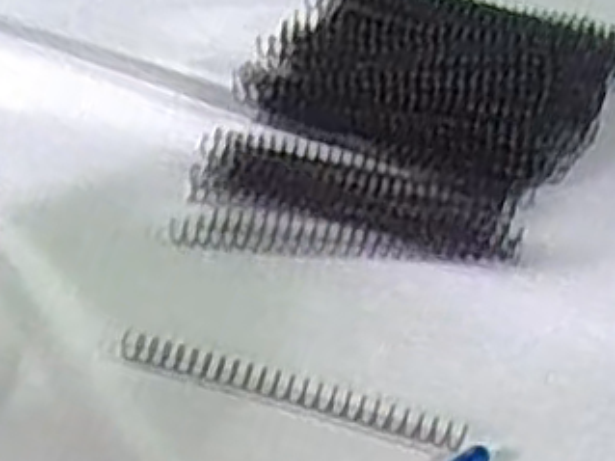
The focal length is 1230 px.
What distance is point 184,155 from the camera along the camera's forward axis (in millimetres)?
650

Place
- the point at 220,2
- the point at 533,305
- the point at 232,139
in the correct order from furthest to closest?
the point at 220,2 → the point at 232,139 → the point at 533,305

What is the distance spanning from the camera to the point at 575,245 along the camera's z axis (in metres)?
0.594

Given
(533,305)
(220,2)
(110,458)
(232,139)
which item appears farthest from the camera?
(220,2)

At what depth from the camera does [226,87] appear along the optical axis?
683 mm

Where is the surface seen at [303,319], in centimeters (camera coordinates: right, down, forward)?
(-0.1, 4.0, 56.3)

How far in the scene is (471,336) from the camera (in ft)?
1.800

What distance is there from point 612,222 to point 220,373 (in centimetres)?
21.4

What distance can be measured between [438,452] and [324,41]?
10.02 inches

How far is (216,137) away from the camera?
64.3cm

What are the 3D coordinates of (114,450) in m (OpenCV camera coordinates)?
(-0.078, 0.089, 0.512)

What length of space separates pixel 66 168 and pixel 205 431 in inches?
7.88

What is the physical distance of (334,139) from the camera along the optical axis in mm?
641

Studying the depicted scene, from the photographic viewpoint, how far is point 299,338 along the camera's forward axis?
554 millimetres

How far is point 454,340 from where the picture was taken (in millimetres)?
548

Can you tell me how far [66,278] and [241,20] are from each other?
23.8cm

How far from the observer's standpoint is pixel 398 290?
57.3 centimetres

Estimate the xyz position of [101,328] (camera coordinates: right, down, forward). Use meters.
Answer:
(-0.092, 0.044, 0.561)

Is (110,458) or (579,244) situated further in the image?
(579,244)

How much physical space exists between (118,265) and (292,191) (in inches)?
3.63

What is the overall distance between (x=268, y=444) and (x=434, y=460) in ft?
0.222

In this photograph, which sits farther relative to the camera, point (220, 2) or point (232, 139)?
point (220, 2)

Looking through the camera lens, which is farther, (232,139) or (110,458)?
(232,139)
